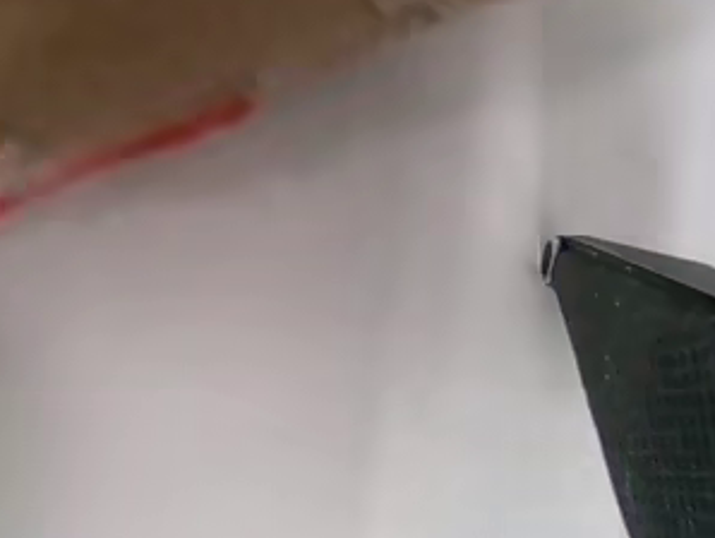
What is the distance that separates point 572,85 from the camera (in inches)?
4.56

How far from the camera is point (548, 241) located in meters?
0.115

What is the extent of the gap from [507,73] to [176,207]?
0.042 metres

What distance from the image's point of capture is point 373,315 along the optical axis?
0.376ft

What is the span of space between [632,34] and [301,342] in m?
0.053

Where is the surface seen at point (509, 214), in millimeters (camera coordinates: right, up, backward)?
(17, 6, -116)

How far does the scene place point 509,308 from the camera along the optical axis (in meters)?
0.116

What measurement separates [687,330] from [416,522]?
0.045 m

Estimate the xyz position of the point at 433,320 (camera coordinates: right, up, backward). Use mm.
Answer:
(8, -6, -115)

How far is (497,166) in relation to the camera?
11.5 cm

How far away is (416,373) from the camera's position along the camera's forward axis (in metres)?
0.115

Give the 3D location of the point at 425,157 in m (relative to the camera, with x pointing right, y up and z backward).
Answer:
(0.008, 0.013, -0.114)

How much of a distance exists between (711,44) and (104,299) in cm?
7.7

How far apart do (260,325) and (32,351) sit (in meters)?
0.027

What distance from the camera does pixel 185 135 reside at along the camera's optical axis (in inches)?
4.27

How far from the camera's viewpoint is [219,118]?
109 millimetres

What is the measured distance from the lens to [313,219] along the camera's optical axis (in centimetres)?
11.3

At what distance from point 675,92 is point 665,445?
0.157 ft
